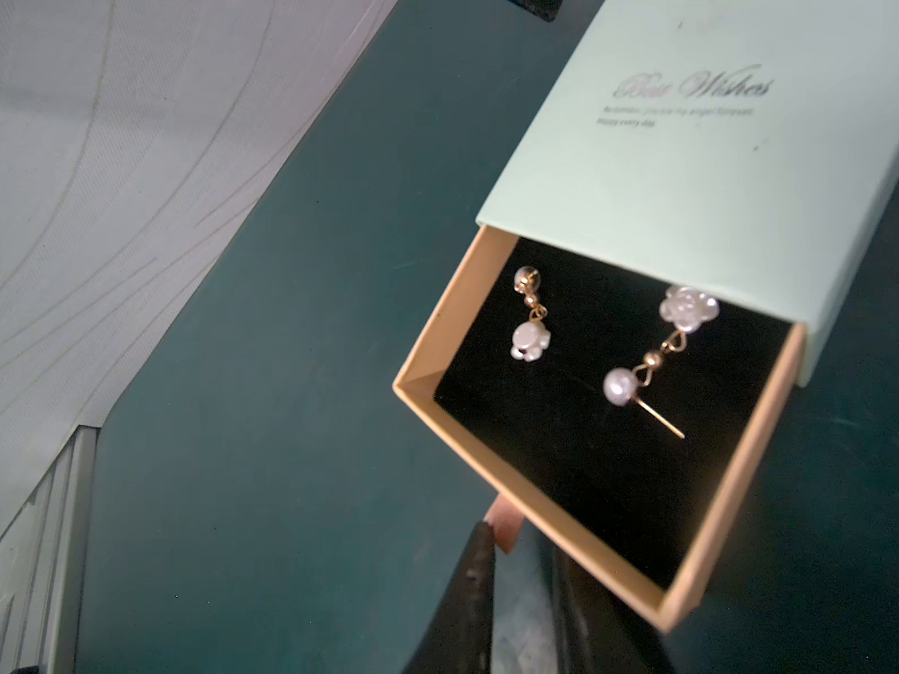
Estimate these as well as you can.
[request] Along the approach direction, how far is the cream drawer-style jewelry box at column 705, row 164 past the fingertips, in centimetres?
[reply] 3.3 centimetres.
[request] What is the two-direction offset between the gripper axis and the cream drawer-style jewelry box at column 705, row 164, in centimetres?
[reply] Right by 4.1 centimetres, up by 8.1 centimetres.
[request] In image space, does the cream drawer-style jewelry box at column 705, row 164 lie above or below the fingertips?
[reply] Above.
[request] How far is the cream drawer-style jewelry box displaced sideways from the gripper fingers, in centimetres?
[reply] Right by 4.1 centimetres.
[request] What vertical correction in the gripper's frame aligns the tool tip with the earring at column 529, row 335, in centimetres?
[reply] Up by 3.5 centimetres.
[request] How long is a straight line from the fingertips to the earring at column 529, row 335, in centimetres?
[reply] 5.5 centimetres.
